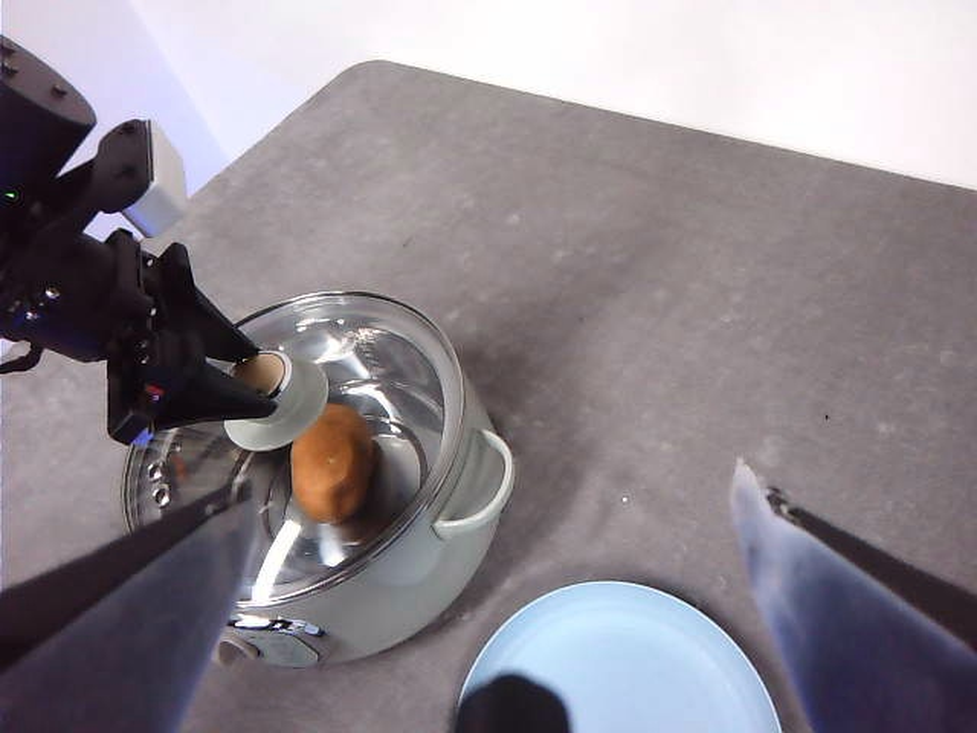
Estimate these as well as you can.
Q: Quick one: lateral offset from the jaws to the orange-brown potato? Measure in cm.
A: left: 11.5
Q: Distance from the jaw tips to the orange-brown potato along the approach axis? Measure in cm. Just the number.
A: 30.6
